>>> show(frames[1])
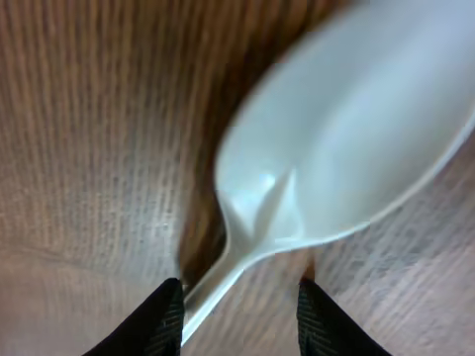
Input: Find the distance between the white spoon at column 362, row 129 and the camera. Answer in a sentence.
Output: The range from the camera to the white spoon at column 362, row 129 is 2.7 in.
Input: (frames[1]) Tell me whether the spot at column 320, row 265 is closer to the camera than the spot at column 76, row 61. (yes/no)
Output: No
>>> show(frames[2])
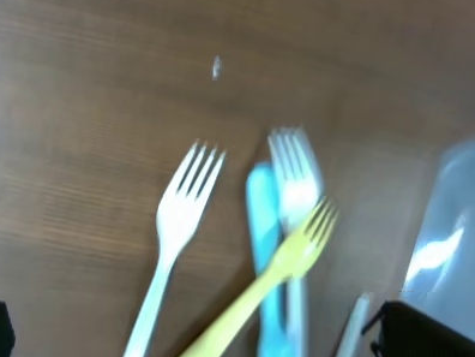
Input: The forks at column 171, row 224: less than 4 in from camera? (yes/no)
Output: No
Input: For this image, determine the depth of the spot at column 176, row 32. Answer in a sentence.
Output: Judging by eye, the spot at column 176, row 32 is 9.2 in from the camera.
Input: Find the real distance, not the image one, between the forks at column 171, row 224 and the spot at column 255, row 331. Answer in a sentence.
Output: The distance from the forks at column 171, row 224 to the spot at column 255, row 331 is 3.6 in.
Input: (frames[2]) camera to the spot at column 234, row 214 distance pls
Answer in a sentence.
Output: Along the camera's viewing axis, the spot at column 234, row 214 is 9.8 in out.
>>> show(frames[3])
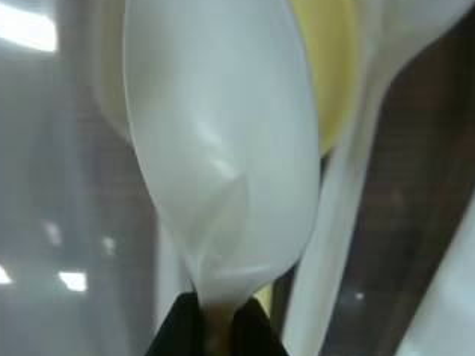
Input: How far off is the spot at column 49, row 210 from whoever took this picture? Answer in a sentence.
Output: Measured from the camera, the spot at column 49, row 210 is 6.2 in away.
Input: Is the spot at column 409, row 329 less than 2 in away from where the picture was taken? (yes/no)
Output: No
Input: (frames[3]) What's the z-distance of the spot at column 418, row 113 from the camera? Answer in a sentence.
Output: The z-distance from the camera to the spot at column 418, row 113 is 4.8 in.
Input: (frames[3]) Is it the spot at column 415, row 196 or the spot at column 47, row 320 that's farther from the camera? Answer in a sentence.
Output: Of the spot at column 415, row 196 and the spot at column 47, row 320, the one sitting further away is the spot at column 47, row 320.
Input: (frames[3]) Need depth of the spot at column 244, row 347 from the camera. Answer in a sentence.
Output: The depth of the spot at column 244, row 347 is 2.9 in.
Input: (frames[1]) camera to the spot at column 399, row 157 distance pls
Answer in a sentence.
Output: The spot at column 399, row 157 lies at roughly 2.7 in from the camera.
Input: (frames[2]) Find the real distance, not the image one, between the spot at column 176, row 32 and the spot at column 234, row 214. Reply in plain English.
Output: Straight-line distance, the spot at column 176, row 32 to the spot at column 234, row 214: 4.6 in.
